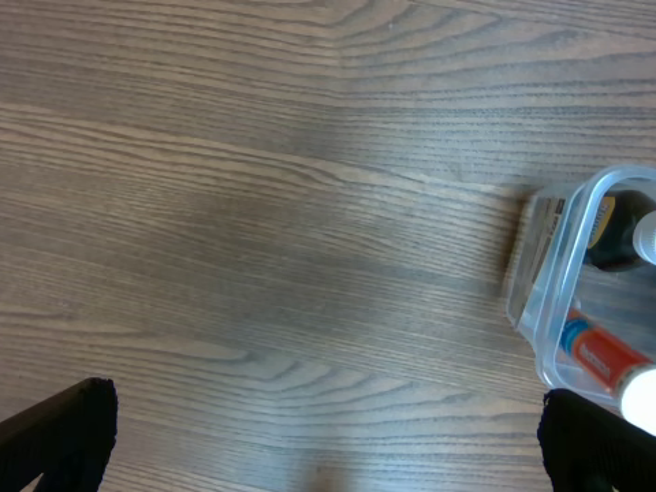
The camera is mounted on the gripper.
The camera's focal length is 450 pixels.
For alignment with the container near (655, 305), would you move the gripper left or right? right
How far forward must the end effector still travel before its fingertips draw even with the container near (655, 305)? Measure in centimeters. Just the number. 21.5
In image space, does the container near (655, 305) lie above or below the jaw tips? above
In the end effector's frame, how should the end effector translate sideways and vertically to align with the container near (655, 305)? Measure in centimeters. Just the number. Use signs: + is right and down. [25.4, 11.8]
